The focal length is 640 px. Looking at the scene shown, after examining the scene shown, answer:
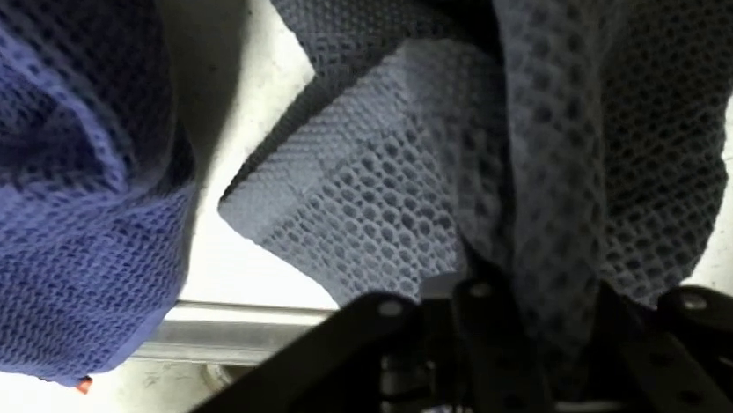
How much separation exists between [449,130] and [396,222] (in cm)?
3.9

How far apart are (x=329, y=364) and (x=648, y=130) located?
10.7 cm

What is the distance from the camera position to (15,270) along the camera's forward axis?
239mm

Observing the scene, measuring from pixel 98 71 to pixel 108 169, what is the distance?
0.03 metres

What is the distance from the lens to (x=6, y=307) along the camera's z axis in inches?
9.83

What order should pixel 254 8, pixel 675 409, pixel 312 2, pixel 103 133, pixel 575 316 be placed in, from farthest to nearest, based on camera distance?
pixel 254 8, pixel 312 2, pixel 103 133, pixel 575 316, pixel 675 409

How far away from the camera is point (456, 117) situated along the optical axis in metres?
0.13

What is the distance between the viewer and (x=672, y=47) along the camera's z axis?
164 millimetres

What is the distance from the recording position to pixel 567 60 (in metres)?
0.11

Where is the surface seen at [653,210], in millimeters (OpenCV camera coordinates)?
(72, 1, 159)

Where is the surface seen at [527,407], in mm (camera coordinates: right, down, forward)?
(21, 27, 86)

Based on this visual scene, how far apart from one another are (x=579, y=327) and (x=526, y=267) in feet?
0.04

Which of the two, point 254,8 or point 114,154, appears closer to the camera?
point 114,154

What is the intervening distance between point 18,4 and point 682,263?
16.6 cm

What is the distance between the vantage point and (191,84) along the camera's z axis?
0.760ft

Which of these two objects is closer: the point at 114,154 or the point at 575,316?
the point at 575,316

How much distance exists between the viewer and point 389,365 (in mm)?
115

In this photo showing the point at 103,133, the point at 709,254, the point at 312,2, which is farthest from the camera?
the point at 709,254

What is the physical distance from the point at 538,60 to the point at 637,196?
63 millimetres

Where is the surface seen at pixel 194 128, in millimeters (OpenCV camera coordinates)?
(-65, -30, 244)

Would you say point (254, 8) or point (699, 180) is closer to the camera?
point (699, 180)

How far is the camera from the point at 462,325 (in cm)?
10.8

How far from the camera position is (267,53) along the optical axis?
22.5 centimetres
